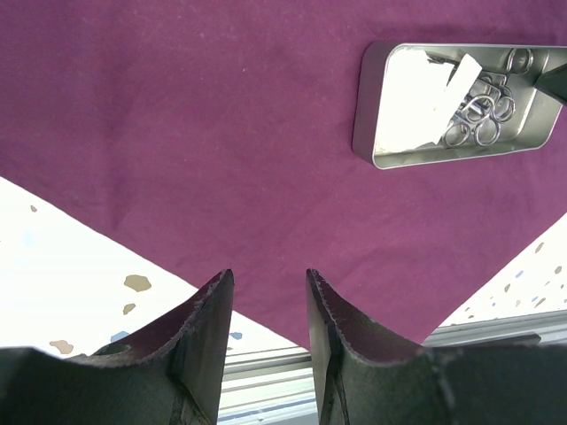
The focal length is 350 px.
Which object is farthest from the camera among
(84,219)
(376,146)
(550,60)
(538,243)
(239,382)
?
(538,243)

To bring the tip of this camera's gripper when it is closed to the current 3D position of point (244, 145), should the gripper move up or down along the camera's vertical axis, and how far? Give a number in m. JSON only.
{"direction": "up", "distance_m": 0.074}

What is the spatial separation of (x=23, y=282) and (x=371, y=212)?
278mm

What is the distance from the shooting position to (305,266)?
0.323 metres

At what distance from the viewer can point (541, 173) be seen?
0.394 m

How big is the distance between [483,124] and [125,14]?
29.7 centimetres

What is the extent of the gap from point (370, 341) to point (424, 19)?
0.256m

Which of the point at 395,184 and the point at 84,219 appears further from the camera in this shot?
the point at 395,184

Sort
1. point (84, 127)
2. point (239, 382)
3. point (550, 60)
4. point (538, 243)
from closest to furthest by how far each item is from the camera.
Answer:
1. point (84, 127)
2. point (550, 60)
3. point (239, 382)
4. point (538, 243)

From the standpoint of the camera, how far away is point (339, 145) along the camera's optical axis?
0.897ft

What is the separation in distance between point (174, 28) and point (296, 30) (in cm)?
7.5

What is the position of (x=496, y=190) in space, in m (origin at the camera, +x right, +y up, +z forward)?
(0.228, 0.027, 0.377)

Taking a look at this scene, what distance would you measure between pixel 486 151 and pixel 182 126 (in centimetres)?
27.2

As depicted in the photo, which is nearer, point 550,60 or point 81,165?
point 81,165

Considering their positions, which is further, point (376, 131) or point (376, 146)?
point (376, 146)

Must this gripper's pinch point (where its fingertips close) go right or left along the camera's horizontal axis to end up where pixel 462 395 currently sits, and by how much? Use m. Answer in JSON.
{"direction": "right", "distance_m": 0.024}

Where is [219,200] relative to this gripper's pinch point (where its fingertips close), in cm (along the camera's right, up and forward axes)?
(-4.4, 3.5, 10.9)

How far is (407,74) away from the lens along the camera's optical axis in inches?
10.07

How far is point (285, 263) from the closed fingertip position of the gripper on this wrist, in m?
0.165

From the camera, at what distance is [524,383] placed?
1.25 inches

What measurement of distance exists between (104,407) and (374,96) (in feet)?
0.785

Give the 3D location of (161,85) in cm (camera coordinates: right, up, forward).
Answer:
(-7.7, 7.8, 20.6)

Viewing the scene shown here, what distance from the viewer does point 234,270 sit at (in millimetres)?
294

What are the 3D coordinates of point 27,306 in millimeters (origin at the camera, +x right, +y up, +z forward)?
(-187, -65, 244)

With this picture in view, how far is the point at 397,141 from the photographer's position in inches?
11.21

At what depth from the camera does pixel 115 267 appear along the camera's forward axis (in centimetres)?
25.4

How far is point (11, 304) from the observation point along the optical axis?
23.9 cm
